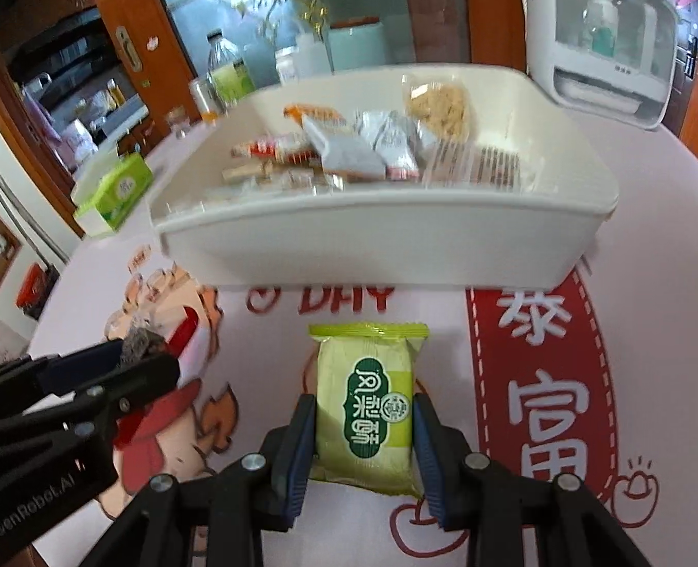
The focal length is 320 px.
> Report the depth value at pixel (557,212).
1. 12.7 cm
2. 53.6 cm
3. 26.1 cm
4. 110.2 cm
1
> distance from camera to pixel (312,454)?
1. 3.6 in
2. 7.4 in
1
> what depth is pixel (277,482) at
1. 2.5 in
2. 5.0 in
1
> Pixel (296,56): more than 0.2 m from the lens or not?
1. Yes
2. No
1
